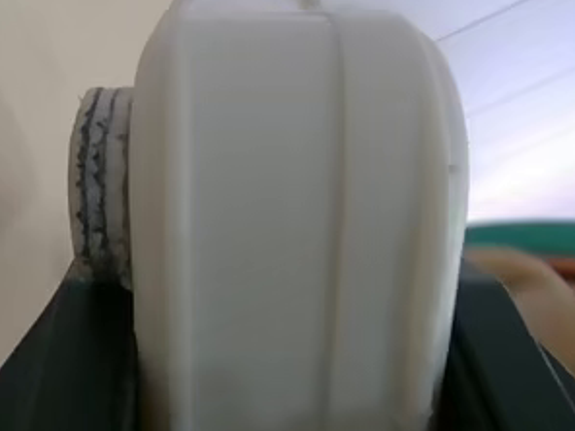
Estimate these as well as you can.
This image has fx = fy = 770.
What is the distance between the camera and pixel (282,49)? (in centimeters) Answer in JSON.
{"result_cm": 6.4}
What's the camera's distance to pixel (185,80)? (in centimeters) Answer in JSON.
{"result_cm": 6.3}
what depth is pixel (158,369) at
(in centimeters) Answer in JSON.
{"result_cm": 6.4}
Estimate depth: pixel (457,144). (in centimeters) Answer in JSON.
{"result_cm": 6.5}
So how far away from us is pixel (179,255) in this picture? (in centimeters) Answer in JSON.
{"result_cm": 6.2}
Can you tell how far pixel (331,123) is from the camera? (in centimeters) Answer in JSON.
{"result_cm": 6.3}
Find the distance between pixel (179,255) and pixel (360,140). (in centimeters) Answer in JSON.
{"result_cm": 1.7}
